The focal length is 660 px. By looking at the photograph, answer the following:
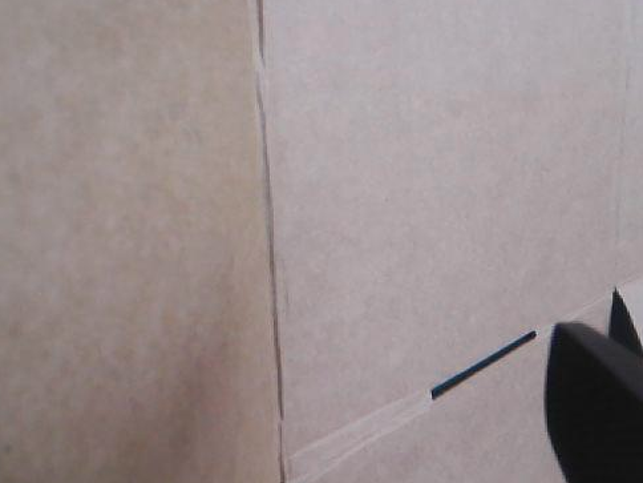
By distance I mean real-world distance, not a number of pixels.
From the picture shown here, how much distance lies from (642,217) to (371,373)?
17.1 centimetres

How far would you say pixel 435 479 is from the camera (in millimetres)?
230

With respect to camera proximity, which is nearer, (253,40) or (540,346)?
(253,40)

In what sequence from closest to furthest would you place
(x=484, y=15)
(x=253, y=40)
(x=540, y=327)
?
1. (x=253, y=40)
2. (x=484, y=15)
3. (x=540, y=327)

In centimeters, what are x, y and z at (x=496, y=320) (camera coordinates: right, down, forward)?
(6.2, 2.8, 23.5)

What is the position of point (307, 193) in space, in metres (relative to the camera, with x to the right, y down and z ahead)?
(-0.004, -0.012, 0.166)

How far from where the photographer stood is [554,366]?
0.117 metres

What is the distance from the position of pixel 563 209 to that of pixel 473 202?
0.187 feet

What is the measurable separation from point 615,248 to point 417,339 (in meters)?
0.128

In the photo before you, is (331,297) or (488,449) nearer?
(331,297)

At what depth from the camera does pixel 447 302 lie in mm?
214

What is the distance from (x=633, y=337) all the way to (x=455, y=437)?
127 millimetres

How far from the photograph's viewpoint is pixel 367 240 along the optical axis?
184 mm

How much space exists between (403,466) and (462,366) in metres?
0.038

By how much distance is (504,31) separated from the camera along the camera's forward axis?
20.4 centimetres

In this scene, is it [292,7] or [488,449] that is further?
[488,449]

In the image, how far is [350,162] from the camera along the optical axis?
0.568ft

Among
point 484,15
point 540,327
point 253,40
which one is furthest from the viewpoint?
point 540,327

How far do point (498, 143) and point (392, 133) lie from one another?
0.167 ft

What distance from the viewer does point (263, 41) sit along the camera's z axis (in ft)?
0.485

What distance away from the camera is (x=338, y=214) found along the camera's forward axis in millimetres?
174

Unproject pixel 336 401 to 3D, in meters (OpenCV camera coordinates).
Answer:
(0.004, 0.045, 0.189)

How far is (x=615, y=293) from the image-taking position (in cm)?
29.6
